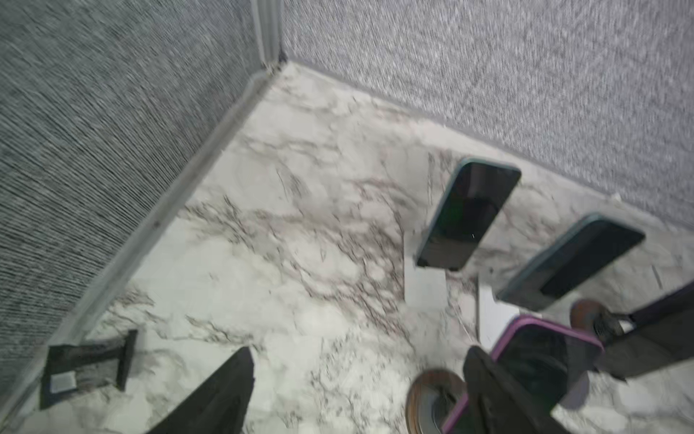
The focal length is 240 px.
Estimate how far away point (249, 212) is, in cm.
35.7
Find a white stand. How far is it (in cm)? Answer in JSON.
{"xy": [425, 281], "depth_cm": 35.9}
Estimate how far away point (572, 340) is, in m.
0.181
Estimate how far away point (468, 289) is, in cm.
37.4
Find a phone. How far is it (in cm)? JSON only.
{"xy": [483, 181], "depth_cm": 25.3}
